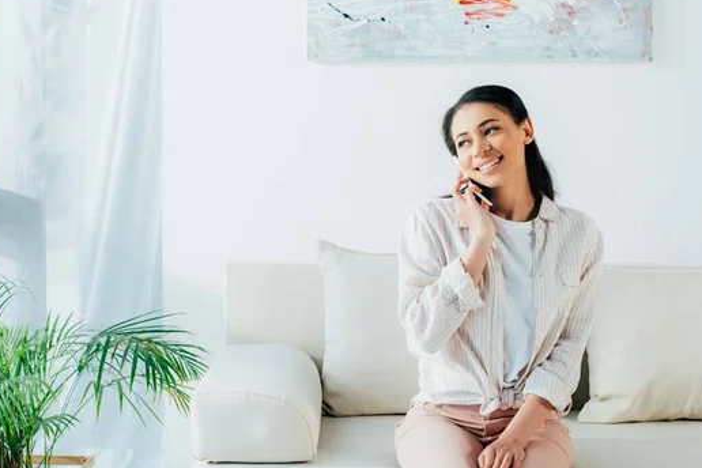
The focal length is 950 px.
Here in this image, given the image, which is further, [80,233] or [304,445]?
[80,233]

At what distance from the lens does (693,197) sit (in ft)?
8.95

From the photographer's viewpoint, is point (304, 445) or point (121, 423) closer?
point (304, 445)

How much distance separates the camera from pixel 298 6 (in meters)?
2.69

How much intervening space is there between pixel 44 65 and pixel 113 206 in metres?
0.44

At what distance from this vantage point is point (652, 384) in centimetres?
222

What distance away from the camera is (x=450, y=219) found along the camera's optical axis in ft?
6.55

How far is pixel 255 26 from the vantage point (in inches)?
106

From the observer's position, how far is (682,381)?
7.32ft

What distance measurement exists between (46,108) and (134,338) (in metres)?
0.94

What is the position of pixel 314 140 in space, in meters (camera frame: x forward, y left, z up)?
(2.72, 0.10, 0.27)

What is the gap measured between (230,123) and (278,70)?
204 millimetres

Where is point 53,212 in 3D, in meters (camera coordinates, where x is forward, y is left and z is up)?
(2.75, 0.86, 0.06)

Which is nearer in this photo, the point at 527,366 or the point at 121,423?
the point at 527,366

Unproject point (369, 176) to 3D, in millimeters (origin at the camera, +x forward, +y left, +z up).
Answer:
(2733, -53, 167)

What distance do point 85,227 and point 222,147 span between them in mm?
469

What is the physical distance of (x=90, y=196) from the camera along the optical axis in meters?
2.77

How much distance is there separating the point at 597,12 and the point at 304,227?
104cm

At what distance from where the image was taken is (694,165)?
272 centimetres

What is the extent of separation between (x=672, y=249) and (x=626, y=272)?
17.4 inches

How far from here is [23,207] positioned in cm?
266
